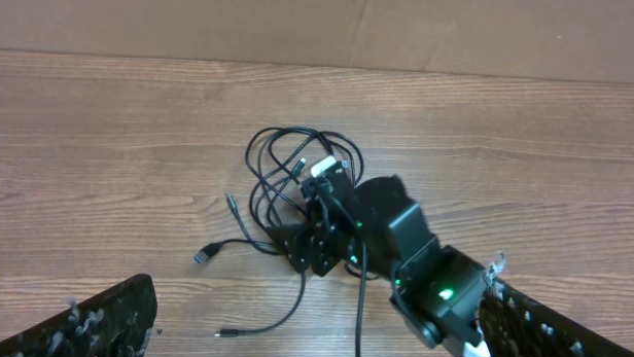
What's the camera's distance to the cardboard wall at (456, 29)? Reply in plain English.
From the viewpoint of this photo, the cardboard wall at (456, 29) is 53.6 centimeters away.
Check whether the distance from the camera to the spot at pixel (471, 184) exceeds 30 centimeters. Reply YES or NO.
YES
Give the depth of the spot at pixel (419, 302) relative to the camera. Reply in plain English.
Judging by eye, the spot at pixel (419, 302) is 29.6 centimeters from the camera.
